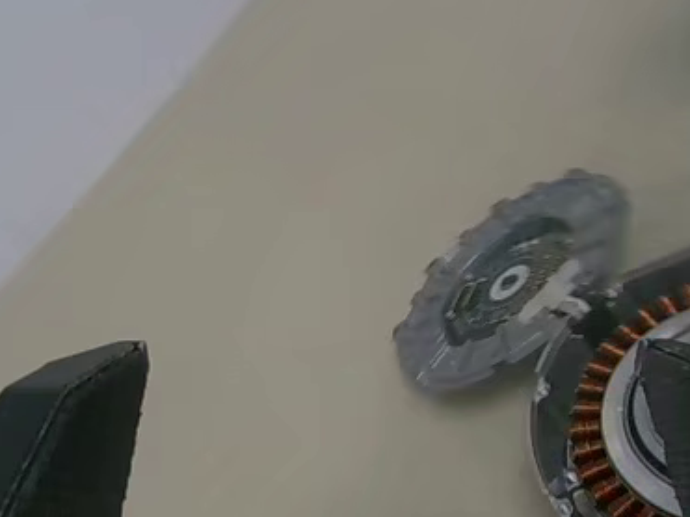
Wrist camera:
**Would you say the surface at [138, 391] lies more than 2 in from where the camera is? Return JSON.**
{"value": true}

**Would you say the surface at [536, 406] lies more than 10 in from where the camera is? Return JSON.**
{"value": false}

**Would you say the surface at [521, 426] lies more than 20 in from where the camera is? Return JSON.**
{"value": false}

